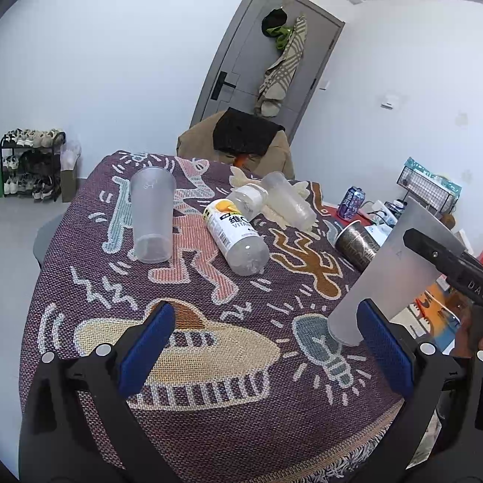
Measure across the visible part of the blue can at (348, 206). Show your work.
Real span ≈ 11.8 cm
Endpoints: (343, 219), (358, 187)
Span in the image = √((358 - 343)² + (219 - 187)²) = 35 px
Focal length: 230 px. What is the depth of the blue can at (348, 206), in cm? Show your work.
Depth = focal length · real span / span in the image = 230 · 11.8 / 35 = 77.5 cm
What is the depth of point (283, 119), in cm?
177.9
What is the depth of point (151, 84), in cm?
121.1
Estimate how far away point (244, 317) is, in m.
0.278
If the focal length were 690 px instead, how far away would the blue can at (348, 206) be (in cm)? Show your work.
Depth = focal length · real span / span in the image = 690 · 11.8 / 35 = 232.6 cm
